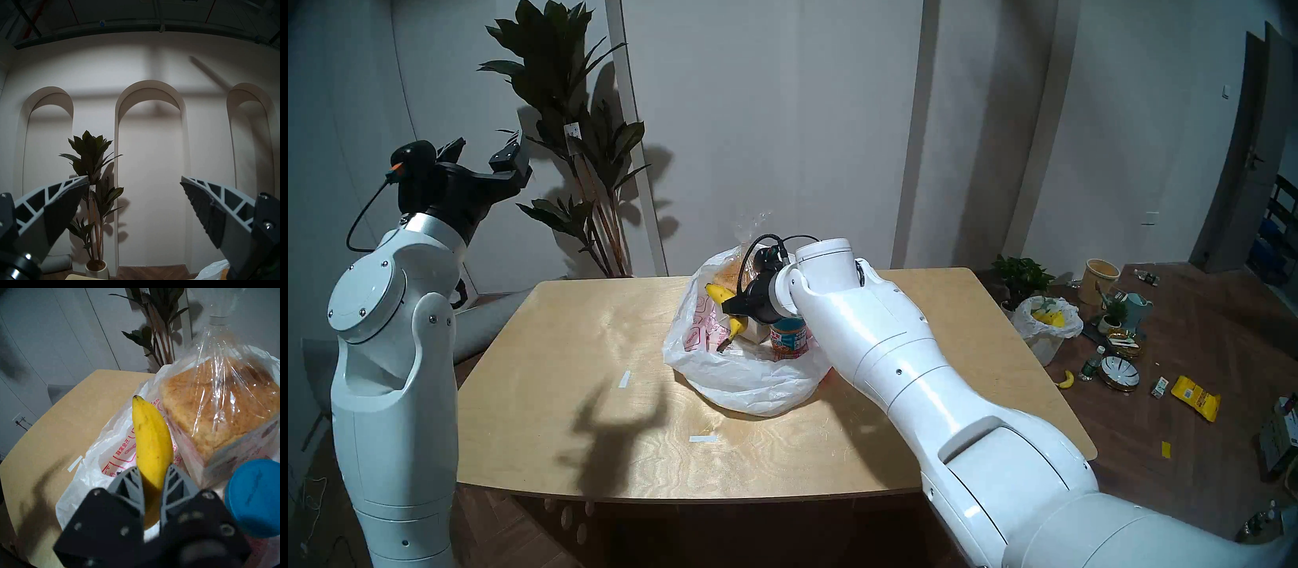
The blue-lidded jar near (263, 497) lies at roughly 10 centimeters from the camera.
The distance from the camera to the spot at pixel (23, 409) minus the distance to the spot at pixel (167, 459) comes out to 165 centimeters.
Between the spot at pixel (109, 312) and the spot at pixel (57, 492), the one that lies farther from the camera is the spot at pixel (109, 312).
